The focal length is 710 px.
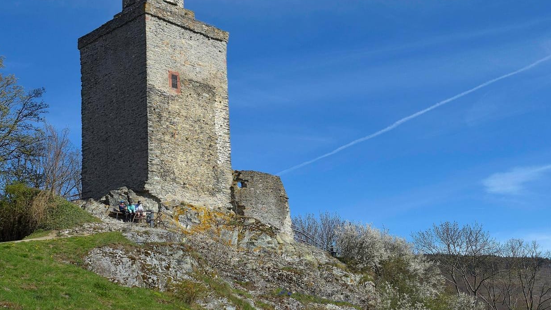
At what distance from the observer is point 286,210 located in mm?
34799

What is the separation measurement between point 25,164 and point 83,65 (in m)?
5.64

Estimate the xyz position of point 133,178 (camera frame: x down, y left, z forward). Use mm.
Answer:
(1023, 6173, 30533)

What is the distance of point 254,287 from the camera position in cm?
2688

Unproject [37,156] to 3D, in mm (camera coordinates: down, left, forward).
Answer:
(92, 11810, 34717)

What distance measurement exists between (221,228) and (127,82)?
7.87 meters

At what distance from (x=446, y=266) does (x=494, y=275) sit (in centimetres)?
299

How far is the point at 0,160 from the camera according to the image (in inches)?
1308

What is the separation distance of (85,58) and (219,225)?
1096cm

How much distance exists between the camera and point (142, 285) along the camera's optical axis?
71.8 feet

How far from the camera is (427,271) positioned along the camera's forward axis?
3853cm

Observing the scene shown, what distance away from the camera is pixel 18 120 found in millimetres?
35119

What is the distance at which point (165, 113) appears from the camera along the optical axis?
3135 cm

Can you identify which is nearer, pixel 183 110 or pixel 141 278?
pixel 141 278

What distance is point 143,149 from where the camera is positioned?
30.4 metres

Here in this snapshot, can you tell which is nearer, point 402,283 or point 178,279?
point 178,279

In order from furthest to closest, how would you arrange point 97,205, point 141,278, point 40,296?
point 97,205
point 141,278
point 40,296

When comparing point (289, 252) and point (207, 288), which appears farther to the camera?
point (289, 252)

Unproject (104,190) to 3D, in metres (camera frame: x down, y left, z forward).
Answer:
(1.60, 7.73, 31.92)

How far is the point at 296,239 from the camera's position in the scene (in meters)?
35.7

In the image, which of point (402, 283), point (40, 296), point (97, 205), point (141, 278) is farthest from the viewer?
point (402, 283)

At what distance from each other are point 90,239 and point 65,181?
17080 millimetres

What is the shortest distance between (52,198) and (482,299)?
2807 centimetres
